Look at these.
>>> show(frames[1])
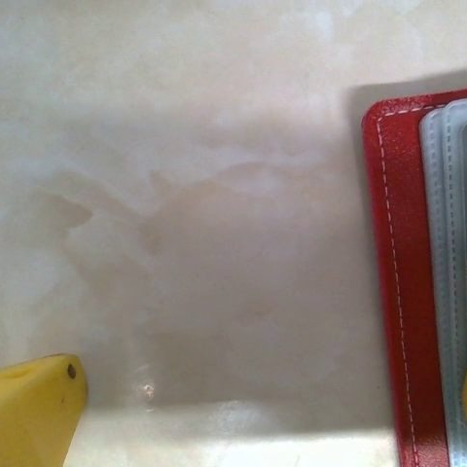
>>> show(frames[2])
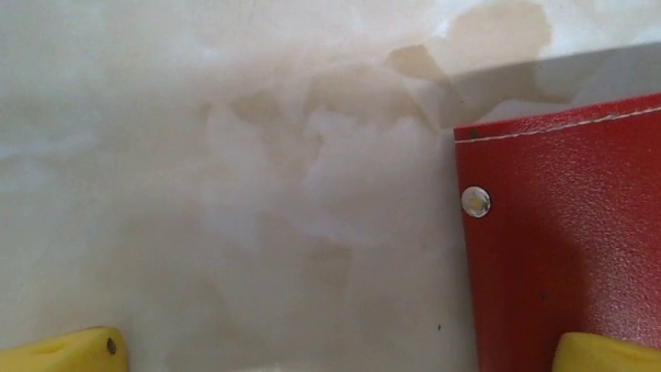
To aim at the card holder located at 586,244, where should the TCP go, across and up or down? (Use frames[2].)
5.1 centimeters to the right and 2.3 centimeters up
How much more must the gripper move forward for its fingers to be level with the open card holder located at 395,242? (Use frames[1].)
About 1.2 centimeters
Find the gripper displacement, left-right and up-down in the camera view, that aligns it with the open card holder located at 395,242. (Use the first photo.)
2.9 centimeters to the right and 3.1 centimeters up
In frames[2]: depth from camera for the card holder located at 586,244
About 9.0 centimeters
